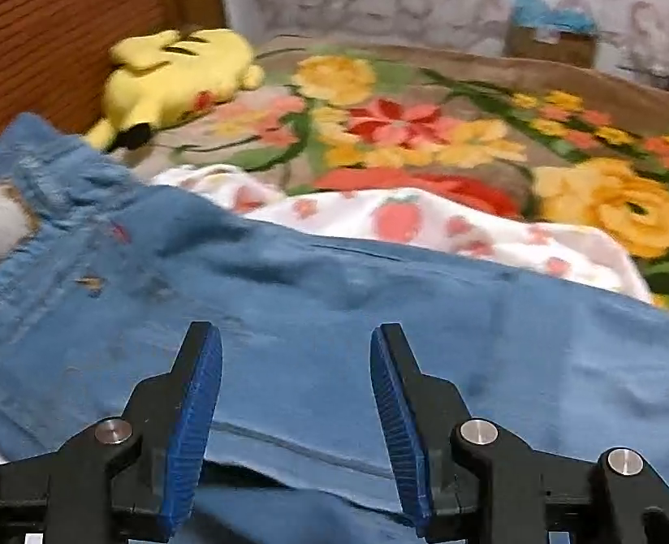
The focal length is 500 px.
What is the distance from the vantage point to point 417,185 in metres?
0.87

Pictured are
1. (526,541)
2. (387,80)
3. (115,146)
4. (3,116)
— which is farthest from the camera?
(387,80)

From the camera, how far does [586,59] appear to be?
1.45 metres

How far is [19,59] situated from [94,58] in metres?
0.19

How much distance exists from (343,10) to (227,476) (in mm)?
1979

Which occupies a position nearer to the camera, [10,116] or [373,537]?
[373,537]

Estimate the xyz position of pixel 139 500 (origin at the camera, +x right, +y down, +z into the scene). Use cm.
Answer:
(-2.8, 3.6, 6.9)

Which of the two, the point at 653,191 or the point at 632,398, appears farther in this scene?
the point at 653,191

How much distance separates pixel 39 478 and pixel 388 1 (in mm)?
2016

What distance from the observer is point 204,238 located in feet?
1.07

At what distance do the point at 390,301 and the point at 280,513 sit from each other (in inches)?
5.82

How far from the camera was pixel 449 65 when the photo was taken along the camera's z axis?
1.24 meters

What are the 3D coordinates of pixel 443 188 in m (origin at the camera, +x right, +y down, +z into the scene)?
(0.187, -0.138, 0.861)

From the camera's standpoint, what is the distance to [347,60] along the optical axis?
4.160 feet

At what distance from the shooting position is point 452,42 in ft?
5.81

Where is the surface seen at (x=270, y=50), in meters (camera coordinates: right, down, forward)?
(-0.169, -0.603, 1.319)

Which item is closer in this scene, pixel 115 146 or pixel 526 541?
pixel 526 541

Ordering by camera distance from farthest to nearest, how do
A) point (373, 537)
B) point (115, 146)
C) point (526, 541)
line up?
point (115, 146) → point (373, 537) → point (526, 541)

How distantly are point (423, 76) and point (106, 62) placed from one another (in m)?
0.75

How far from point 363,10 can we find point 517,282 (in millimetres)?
1809

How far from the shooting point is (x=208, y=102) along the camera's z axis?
100.5 cm

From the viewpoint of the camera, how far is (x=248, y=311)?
0.31m

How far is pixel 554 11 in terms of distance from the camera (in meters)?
1.55
